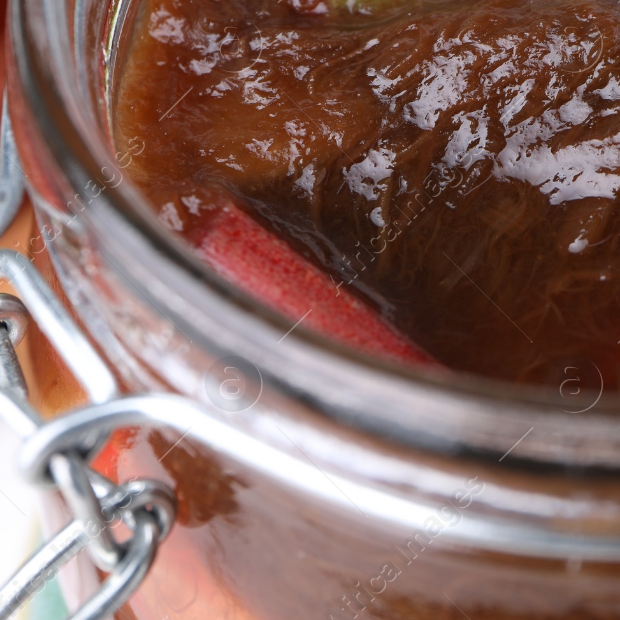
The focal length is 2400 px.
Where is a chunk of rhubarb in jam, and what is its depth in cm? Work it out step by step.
Location: (297, 287)
Endpoints: (205, 225), (428, 363)
Apparent size = √((428 - 205)² + (363 - 225)²) = 262 px
True size ≈ 2.0 cm
Depth = focal length × true size / apparent size = 2400 × 2.0 / 262 = 18.3 cm
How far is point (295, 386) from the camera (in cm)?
16.3
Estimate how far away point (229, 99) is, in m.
0.20
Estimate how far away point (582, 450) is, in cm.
15.8
